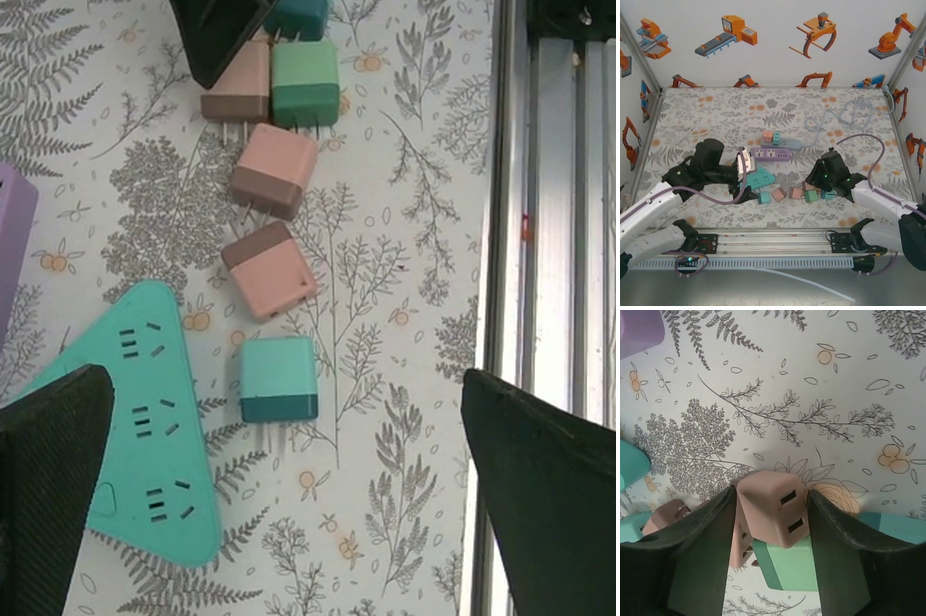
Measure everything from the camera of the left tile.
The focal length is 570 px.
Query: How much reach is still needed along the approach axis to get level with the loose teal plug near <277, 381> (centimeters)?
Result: 8.3
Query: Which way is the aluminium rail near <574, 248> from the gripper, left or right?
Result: right
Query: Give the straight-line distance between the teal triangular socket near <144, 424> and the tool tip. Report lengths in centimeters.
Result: 16.7
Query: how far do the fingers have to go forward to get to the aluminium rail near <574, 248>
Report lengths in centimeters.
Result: 16.7
